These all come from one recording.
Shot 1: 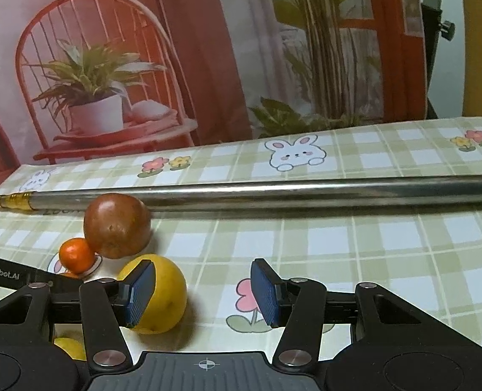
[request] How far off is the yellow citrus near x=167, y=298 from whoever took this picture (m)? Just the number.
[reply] 0.197
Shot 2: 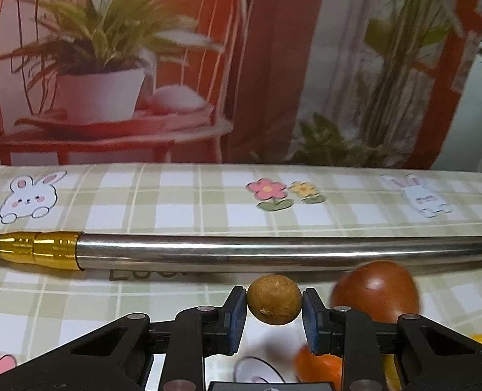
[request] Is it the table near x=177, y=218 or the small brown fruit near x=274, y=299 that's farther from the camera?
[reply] table
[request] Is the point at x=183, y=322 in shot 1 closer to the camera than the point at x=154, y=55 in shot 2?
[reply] Yes.
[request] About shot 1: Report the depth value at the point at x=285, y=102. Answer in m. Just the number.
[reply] 0.603
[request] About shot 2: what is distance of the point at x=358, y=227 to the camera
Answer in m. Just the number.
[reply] 0.294
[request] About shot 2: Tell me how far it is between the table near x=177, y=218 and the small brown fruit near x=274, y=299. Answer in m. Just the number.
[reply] 0.162
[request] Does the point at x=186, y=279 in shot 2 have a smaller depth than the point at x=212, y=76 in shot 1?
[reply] Yes.
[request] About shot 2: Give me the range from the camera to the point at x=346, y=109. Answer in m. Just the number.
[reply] 0.541
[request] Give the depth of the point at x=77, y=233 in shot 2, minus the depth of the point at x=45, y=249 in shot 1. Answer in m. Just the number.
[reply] -0.107
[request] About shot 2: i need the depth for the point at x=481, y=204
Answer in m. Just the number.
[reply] 0.358
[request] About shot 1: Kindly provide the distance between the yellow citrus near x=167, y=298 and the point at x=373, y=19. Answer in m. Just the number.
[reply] 0.564
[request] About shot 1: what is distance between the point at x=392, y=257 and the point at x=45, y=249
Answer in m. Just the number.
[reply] 0.366
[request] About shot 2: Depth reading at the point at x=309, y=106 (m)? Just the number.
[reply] 0.529
